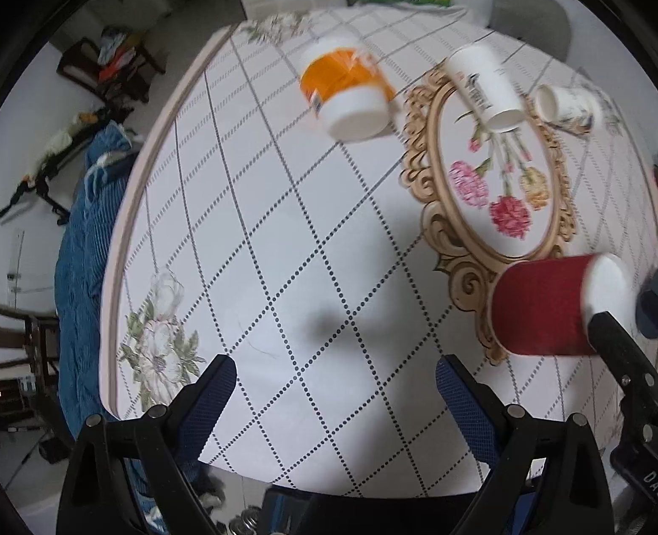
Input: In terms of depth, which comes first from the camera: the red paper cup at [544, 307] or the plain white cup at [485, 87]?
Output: The red paper cup
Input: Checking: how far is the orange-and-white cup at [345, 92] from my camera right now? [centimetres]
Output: 18.0 centimetres
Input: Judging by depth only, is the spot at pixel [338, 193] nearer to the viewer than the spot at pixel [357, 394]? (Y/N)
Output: N
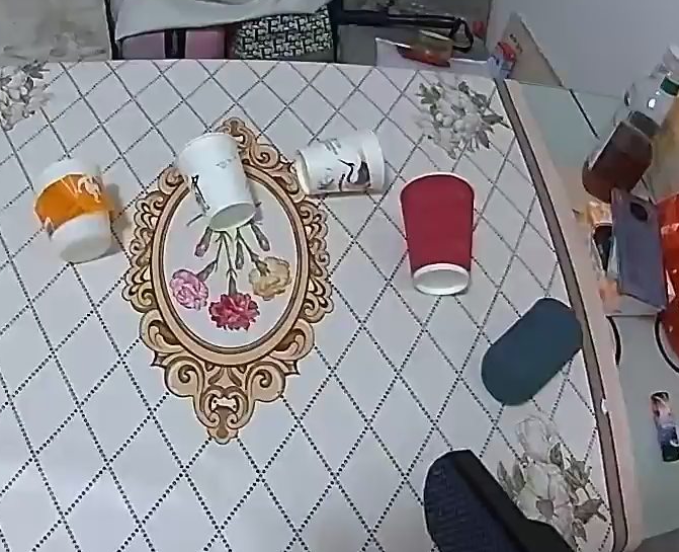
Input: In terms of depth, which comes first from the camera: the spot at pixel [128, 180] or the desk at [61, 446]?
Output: The desk at [61, 446]
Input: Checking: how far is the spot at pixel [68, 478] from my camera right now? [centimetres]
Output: 48.9 centimetres
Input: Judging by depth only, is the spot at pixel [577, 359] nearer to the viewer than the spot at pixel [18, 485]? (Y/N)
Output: N
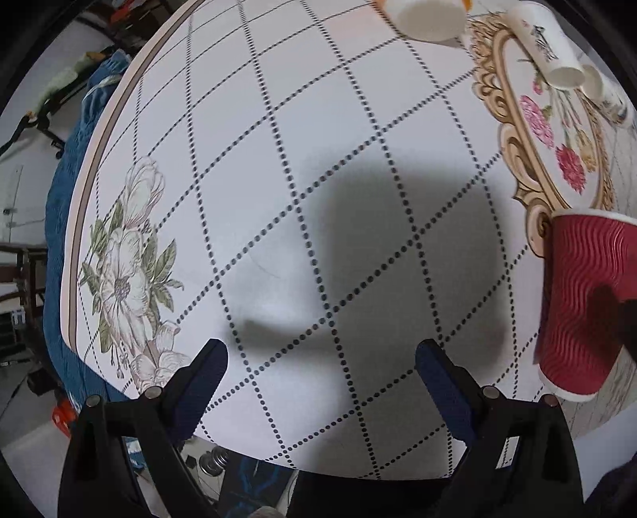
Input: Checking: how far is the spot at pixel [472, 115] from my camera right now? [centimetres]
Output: 13.8 centimetres
